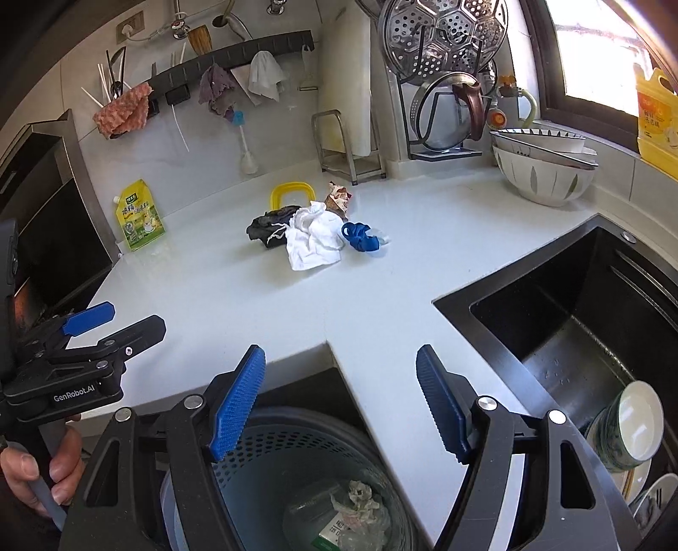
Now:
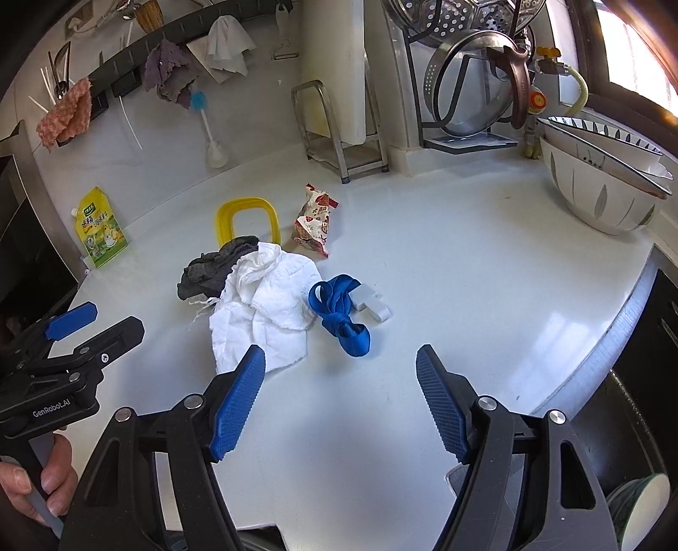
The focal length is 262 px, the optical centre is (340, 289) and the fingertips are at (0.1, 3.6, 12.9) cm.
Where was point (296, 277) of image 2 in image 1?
[332, 223]
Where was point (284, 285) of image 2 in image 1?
[326, 224]
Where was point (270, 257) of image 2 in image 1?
[318, 208]
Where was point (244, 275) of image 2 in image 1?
[303, 216]
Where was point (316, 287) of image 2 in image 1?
[344, 227]
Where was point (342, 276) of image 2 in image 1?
[359, 223]
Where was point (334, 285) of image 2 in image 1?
[355, 225]
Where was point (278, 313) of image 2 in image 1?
[323, 237]
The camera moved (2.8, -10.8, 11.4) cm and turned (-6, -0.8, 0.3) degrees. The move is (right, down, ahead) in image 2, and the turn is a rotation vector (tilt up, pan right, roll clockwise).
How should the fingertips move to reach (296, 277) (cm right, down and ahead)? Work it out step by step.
In image 1: (332, 223)
Lens distortion: small
Without the rotation = (332, 223) rotated by (6, 0.8, -0.3) degrees = (335, 193)
Disparity in y = 193 - 277 = -84 px
Pixels from centre = 193 - 289 = -96 px
Depth = (focal length × move down - pixels from centre × move ahead) / disparity = (262 × (-10.8) - (-96) × 11.4) / (-84) = (-2829.6 - (-1094.4)) / (-84) = -1735.2 / (-84) = 20.7 cm
Right of the camera = (x - centre x) × depth / focal length = (296 - 340) × 20.7 / 262 = -3.5 cm
Down from the camera = (y - centre y) × depth / focal length = (277 - 289) × 20.7 / 262 = -0.9 cm
From the fingertips = (right, down, depth) - fingertips = (-3.5, -0.9, 20.7) - (0.1, 3.6, 12.9) = (-3.6, -4.5, 7.8) cm
Between the fingers? no
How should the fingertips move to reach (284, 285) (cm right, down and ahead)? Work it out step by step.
In image 1: (326, 224)
Lens distortion: small
Without the rotation = (326, 224) rotated by (6, 0.8, -0.3) degrees = (329, 194)
Disparity in y = 194 - 285 = -91 px
Pixels from centre = 194 - 289 = -95 px
Depth = (focal length × move down - pixels from centre × move ahead) / disparity = (262 × (-10.8) - (-95) × 11.4) / (-91) = (-2829.6 - (-1083)) / (-91) = -1746.6 / (-91) = 19.2 cm
Right of the camera = (x - centre x) × depth / focal length = (284 - 340) × 19.2 / 262 = -4.1 cm
Down from the camera = (y - centre y) × depth / focal length = (285 - 289) × 19.2 / 262 = -0.3 cm
From the fingertips = (right, down, depth) - fingertips = (-4.1, -0.3, 19.2) - (0.1, 3.6, 12.9) = (-4.2, -3.9, 6.3) cm
Between the fingers? no
